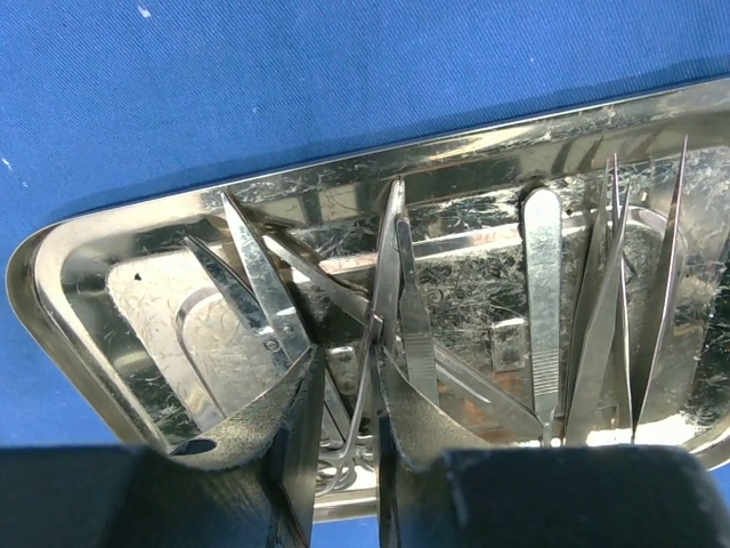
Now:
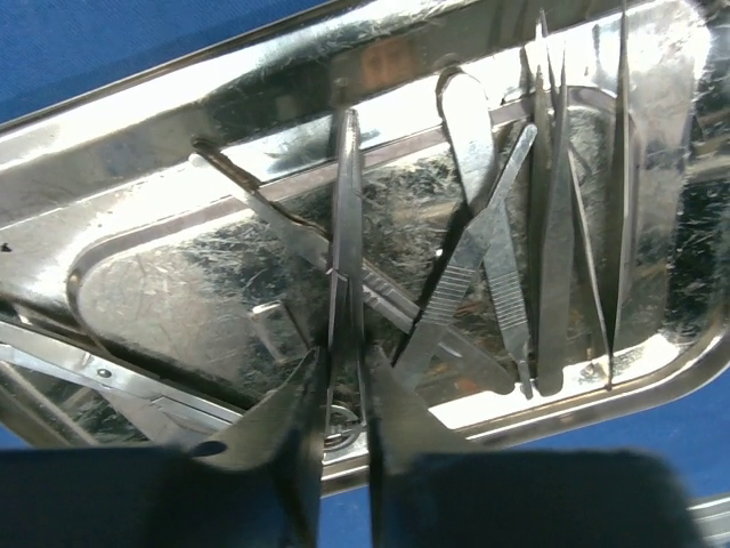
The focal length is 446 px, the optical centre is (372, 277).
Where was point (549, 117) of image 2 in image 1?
[607, 229]
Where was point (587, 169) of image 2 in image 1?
[634, 272]
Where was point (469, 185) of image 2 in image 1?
[532, 275]
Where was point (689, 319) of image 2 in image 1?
[709, 405]
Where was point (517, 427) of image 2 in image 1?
hidden
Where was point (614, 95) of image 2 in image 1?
[666, 217]
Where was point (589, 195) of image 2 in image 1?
[632, 293]
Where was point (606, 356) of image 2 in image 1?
[629, 425]
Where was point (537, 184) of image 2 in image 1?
[589, 279]
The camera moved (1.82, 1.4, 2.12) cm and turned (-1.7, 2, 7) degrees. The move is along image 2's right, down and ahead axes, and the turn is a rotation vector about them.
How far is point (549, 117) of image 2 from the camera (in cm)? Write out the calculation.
Match in image 1: (607, 229)
Lens distortion: small
Corrected for the turn = (607, 229) rotated by (1.7, -2, -7) degrees = (580, 190)
Shift in y = 190 − 117 = 73 px
Pixels from centre = 190 − 277 = -87 px
Depth = (focal length × move down − pixels from centre × move ahead) ÷ shift = (446 × 1.4 − (-87) × 2.12) ÷ 73 = (624.4 − (-184.44)) ÷ 73 = 808.84 ÷ 73 = 11.1 cm
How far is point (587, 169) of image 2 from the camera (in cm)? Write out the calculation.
Match in image 1: (634, 272)
Lens distortion: small
Corrected for the turn = (634, 272) rotated by (1.7, -2, -7) degrees = (611, 229)
Shift in y = 229 − 169 = 60 px
Pixels from centre = 229 − 277 = -48 px
Depth = (focal length × move down − pixels from centre × move ahead) ÷ shift = (446 × 1.4 − (-48) × 2.12) ÷ 60 = (624.4 − (-101.76)) ÷ 60 = 726.16 ÷ 60 = 12.1 cm
